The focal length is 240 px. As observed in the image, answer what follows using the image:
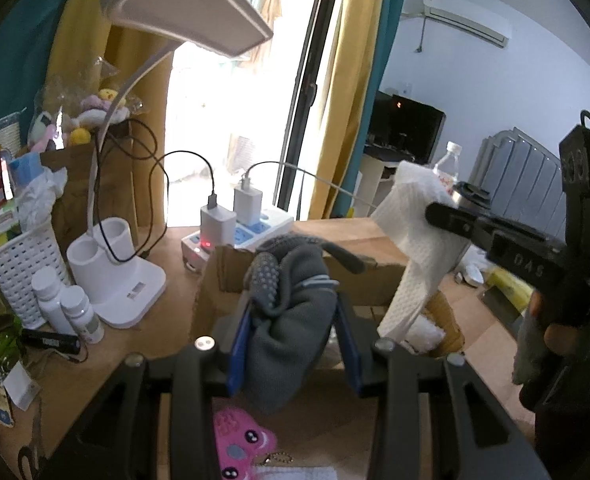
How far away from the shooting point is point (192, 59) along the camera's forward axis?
116.1 cm

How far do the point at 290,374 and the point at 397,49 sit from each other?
2.39 m

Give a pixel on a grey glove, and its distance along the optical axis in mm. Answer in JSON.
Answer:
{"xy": [291, 323], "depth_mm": 93}

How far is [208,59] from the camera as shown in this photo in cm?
116.2

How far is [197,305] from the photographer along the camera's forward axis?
0.18 m

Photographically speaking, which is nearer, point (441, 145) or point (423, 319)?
point (423, 319)

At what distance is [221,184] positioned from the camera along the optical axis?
6.544 ft

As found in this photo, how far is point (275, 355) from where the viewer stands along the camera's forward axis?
0.282 feet

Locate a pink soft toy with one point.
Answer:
(239,450)

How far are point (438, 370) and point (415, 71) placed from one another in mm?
2293

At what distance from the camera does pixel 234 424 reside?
0.14 metres

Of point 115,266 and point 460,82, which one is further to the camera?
point 460,82

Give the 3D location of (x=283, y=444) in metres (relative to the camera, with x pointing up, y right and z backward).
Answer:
(-0.173, -0.009, -0.151)

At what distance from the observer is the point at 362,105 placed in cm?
90.7

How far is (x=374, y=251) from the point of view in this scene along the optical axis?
1.393ft

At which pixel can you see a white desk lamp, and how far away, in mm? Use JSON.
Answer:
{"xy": [117, 276], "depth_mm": 219}

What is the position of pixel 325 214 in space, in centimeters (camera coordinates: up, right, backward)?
(11.9, 14.5, -113.6)

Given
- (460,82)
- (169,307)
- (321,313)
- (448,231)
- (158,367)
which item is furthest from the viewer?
(460,82)

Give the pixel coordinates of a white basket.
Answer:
(18, 260)

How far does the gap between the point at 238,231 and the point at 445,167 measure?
0.42m

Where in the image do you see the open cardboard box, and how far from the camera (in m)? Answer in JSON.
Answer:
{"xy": [231, 276], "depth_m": 0.262}

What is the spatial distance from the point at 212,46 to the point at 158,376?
19.2 cm
